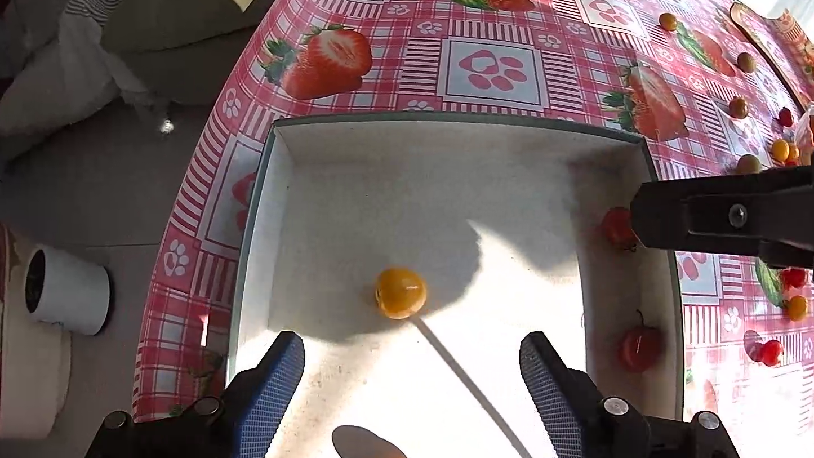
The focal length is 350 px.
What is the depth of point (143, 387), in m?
0.117
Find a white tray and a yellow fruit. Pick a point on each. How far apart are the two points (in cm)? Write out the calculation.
White tray: pixel (273, 174), depth ≈ 17.4 cm
Yellow fruit: pixel (401, 293), depth ≈ 15.1 cm
Gap in the image plane ≈ 9.1 cm
Depth gap = 17.4 - 15.1 = 2.3 cm
Distance = sqrt(gap in the image plane^2 + depth gap^2) = sqrt(9.1^2 + 2.3^2) = 9.4 cm
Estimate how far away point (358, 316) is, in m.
0.170
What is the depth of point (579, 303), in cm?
16.5
